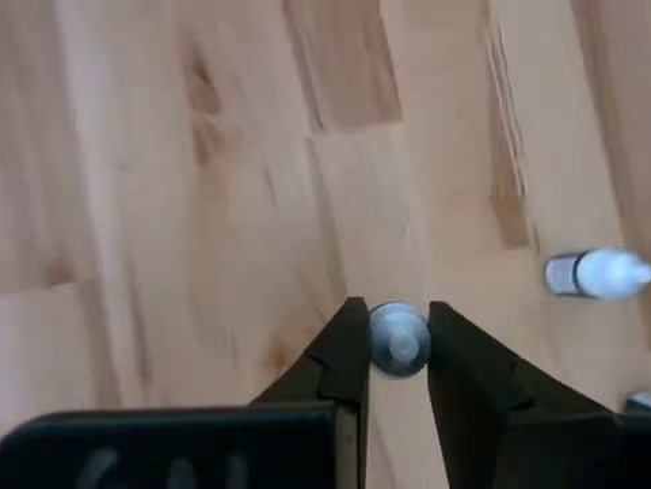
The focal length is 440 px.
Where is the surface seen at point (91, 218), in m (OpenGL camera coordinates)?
(-0.092, 0.010, -0.184)

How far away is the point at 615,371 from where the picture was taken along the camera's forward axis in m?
0.178

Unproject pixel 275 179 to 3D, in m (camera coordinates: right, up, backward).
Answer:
(-0.020, 0.027, -0.185)

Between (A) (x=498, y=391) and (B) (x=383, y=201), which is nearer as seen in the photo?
(A) (x=498, y=391)

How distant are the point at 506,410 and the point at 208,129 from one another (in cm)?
16.4

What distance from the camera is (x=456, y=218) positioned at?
0.184m

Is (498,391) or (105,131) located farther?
(105,131)

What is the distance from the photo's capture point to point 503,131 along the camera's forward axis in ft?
0.613

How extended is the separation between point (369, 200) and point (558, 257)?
85mm

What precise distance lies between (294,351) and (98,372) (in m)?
0.076

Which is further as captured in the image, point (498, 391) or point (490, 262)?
point (490, 262)

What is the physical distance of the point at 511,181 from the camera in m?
0.185

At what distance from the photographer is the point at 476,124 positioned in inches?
7.37

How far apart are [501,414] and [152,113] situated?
0.178 m

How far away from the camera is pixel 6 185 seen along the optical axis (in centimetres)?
18.5

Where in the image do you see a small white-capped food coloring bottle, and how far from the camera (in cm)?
(399, 338), 9.2 cm

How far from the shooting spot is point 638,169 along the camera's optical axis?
18.5 centimetres

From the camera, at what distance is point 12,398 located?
7.01 inches
